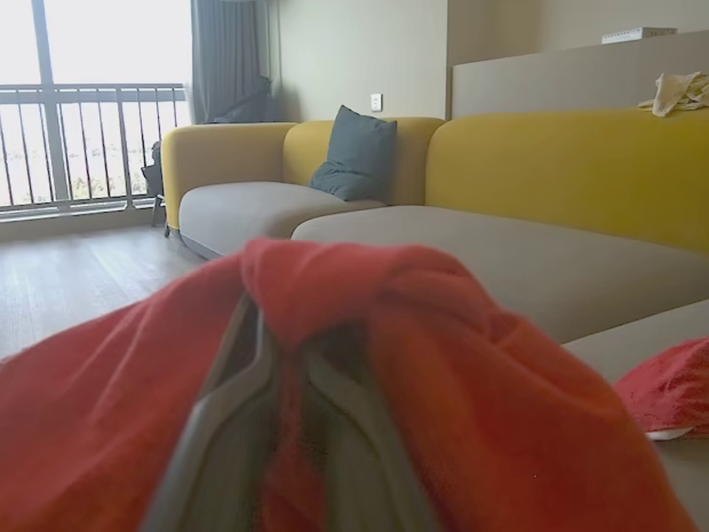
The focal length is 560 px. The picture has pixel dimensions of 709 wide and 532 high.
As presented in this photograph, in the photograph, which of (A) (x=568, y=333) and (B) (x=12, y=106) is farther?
(B) (x=12, y=106)

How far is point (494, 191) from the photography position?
6.020 feet

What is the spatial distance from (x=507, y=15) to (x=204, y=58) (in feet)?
6.63

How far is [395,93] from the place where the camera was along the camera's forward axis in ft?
8.76

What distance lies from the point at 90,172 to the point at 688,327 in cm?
350.1

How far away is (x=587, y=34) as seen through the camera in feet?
6.99

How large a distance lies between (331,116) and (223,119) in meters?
0.78

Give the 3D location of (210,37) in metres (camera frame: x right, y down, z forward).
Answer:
(-0.944, -1.503, 3.558)

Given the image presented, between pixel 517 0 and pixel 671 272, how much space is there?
1.66 meters

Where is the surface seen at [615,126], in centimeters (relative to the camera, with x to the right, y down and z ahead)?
(66.6, -35.9, 148.1)

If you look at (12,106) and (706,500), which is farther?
(12,106)

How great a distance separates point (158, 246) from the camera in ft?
9.73

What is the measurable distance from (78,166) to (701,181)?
131.39 inches

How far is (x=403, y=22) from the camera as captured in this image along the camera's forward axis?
2.56m

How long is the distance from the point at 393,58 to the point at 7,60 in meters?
2.28

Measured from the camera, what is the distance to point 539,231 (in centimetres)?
143.3

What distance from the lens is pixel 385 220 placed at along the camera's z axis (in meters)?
1.68

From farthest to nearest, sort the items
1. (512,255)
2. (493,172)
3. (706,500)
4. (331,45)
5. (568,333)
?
(331,45) → (493,172) → (512,255) → (568,333) → (706,500)

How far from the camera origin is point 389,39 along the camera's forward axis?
8.734ft

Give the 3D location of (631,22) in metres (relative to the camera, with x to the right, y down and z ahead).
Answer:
(0.964, -0.851, 1.986)

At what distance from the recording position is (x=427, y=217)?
1670 mm

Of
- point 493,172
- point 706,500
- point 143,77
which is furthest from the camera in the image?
point 143,77

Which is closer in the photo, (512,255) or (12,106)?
(512,255)
